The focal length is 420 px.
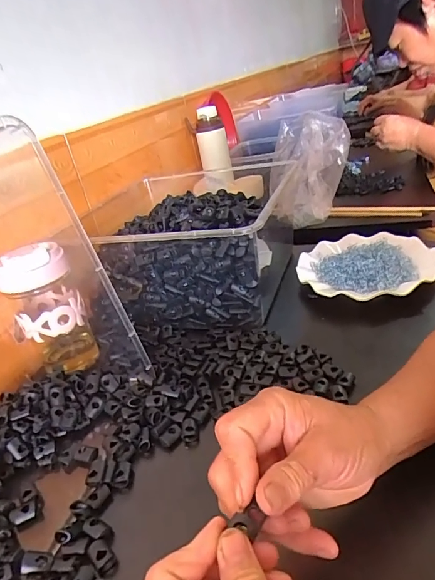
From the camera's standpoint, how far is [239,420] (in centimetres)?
23.8

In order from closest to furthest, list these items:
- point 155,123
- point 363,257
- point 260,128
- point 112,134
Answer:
point 363,257
point 112,134
point 155,123
point 260,128

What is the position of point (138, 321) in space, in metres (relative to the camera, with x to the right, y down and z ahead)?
(-0.112, 0.044, 0.587)

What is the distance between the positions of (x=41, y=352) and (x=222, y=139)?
2.211 feet

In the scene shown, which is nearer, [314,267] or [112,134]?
[314,267]

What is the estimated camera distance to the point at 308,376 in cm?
42.3

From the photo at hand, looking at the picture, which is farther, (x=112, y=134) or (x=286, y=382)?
(x=112, y=134)

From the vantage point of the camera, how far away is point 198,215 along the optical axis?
51.8 centimetres

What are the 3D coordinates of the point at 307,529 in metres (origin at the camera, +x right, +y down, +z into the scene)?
(0.049, 0.131, 0.228)

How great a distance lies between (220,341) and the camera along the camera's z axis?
50.1 cm

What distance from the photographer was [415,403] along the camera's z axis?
11.23 inches

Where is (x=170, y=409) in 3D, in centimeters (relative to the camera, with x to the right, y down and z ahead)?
(-4.7, 12.0, 41.7)

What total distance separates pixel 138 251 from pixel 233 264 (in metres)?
0.131

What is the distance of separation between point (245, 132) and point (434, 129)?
21.49 inches

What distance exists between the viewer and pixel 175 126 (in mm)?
951

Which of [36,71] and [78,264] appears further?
[36,71]

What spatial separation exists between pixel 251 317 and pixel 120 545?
0.920ft

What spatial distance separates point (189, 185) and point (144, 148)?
0.446ft

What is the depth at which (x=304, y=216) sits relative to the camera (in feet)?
2.523

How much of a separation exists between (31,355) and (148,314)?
6.06 inches

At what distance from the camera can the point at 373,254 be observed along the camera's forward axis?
0.567m

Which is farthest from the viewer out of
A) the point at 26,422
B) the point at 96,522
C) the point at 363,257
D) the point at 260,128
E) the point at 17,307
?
the point at 260,128

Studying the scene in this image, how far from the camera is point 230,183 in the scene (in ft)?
3.119
